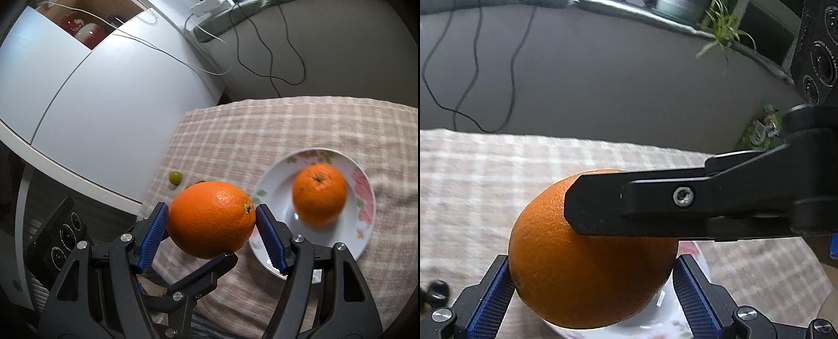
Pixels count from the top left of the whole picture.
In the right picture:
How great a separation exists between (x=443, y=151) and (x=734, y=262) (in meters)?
0.402

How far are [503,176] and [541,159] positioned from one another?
63 millimetres

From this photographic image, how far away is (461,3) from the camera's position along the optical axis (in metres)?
0.413

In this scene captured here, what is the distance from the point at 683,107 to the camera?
81.5cm

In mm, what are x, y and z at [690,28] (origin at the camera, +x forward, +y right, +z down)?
(657, 170, -371)

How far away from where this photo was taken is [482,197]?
272mm

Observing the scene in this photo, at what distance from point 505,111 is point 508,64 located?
13.1cm

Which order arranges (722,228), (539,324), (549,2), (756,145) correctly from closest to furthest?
(722,228) < (539,324) < (549,2) < (756,145)

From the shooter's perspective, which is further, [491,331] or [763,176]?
[491,331]

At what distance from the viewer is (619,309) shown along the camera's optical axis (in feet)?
0.296

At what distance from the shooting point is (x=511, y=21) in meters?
0.484

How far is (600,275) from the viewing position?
84 millimetres

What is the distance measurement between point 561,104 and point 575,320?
0.640 meters

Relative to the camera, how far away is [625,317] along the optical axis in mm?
95

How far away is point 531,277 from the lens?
0.086 metres

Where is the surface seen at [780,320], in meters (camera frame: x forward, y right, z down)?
(0.271, 0.195, 0.180)

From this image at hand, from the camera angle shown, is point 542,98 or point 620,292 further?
point 542,98
